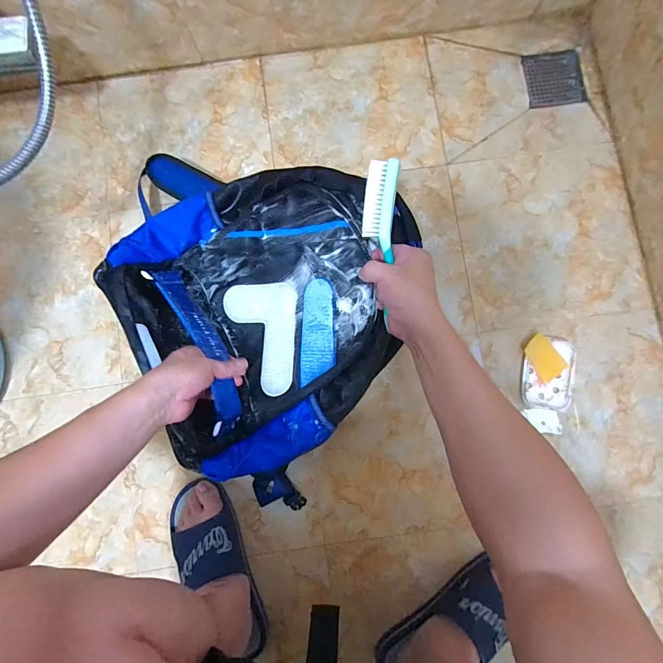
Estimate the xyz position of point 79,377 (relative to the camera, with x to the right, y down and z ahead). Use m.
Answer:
(-0.421, 0.076, 0.590)

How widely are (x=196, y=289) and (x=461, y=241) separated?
0.437m

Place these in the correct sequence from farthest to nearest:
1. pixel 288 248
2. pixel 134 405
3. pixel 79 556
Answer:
pixel 79 556 > pixel 288 248 > pixel 134 405

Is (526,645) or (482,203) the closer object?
(526,645)

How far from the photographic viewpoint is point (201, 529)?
537 mm

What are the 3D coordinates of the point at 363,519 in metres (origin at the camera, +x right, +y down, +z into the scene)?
(0.051, 0.299, 0.563)

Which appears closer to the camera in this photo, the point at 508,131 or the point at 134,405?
the point at 134,405

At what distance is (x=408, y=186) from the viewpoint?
0.615 metres

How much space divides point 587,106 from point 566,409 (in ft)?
1.694

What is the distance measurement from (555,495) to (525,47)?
746 millimetres

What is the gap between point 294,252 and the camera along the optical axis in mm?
480

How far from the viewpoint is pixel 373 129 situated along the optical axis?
0.621 m

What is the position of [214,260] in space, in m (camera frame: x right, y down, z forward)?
(-0.175, -0.106, 0.527)

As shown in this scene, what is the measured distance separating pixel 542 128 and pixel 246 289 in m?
0.575

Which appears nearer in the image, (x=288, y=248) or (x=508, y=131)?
(x=288, y=248)

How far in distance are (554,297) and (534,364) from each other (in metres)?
0.119

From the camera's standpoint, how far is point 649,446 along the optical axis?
0.562m

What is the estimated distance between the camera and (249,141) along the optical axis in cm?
62.3

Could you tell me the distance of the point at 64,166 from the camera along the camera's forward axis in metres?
0.619

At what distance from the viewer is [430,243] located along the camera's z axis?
23.81 inches

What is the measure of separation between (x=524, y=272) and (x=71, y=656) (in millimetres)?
673

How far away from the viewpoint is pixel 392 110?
621 mm

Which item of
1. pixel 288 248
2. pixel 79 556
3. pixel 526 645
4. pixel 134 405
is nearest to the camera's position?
pixel 526 645
